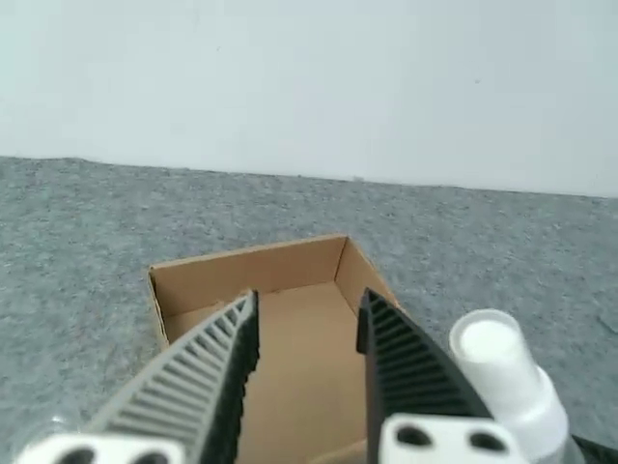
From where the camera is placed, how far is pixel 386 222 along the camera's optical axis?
52.1cm

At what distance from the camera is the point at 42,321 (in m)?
0.356

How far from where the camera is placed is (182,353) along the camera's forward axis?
99 mm

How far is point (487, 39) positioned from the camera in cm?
47.3

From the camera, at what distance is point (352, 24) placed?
1.484ft

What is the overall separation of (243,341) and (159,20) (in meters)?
0.430

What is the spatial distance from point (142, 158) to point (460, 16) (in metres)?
0.400

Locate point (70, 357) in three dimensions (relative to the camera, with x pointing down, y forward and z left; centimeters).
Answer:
(9.4, 33.7, 18.3)

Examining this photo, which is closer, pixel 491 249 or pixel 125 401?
pixel 125 401

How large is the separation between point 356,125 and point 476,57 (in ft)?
0.493

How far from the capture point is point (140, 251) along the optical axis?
0.426 metres

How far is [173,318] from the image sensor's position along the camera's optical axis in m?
0.382

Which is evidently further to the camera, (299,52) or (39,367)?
(299,52)

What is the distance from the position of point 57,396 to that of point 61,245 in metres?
0.155

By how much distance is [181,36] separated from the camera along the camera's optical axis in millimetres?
450

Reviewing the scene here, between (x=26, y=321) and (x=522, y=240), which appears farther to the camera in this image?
(x=522, y=240)

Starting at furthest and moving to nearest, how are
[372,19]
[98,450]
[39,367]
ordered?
[372,19] > [39,367] > [98,450]

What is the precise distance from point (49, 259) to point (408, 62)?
1.371ft

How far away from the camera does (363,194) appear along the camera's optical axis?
551 mm

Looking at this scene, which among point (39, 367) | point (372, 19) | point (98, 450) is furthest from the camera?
point (372, 19)

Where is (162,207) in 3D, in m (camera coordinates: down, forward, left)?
(-0.029, 0.476, 0.158)

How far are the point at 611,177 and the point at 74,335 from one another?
2.336ft

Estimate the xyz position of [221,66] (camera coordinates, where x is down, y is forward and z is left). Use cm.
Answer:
(-18.2, 47.3, 9.3)
